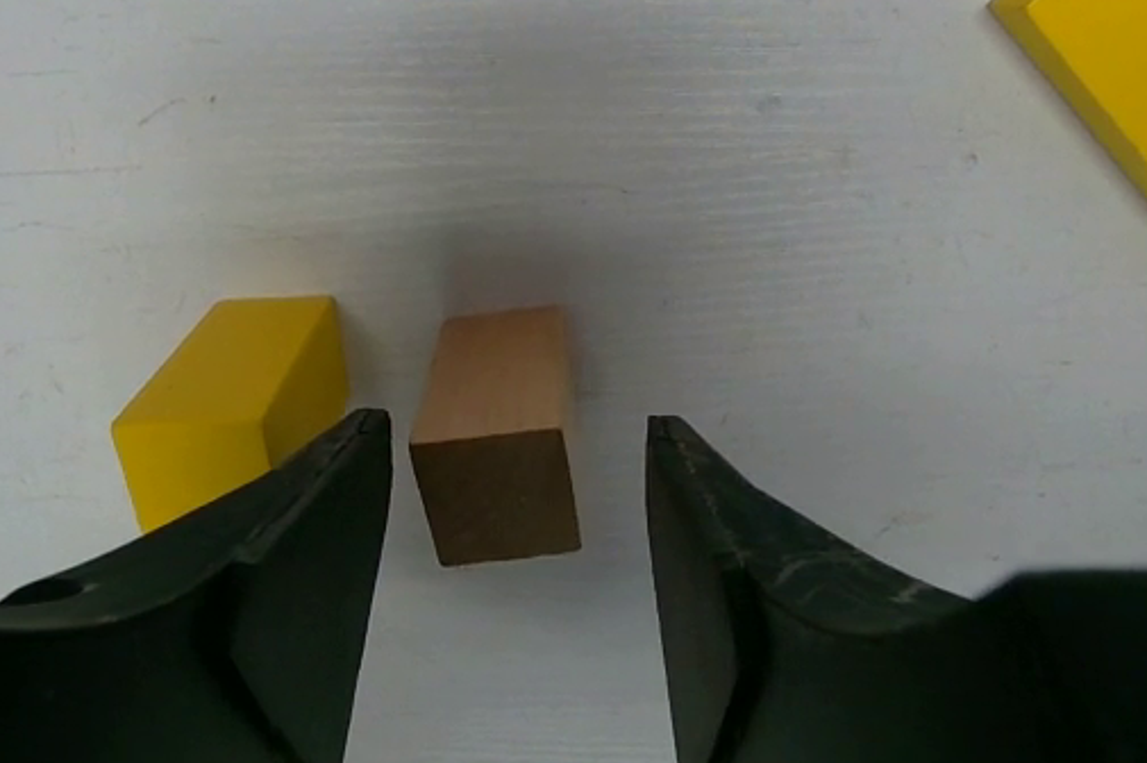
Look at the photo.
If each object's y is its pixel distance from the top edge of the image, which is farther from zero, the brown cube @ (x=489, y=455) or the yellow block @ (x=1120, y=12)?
the brown cube

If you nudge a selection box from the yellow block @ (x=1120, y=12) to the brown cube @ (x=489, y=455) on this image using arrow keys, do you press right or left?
left

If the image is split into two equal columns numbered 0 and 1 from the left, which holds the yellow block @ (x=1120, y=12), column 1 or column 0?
column 1

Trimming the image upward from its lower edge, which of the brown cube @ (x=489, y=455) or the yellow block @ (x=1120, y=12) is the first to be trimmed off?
the brown cube

